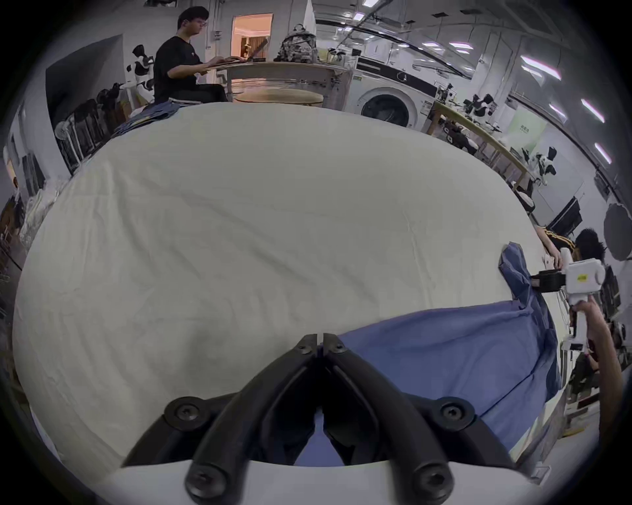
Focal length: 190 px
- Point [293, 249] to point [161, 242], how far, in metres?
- 0.171 metres
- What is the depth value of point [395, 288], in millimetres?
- 210 millimetres
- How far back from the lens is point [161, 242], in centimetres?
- 18.2 centimetres
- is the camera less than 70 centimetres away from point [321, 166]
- yes
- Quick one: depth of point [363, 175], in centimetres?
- 33.1 centimetres
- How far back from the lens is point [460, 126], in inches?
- 104.3 inches
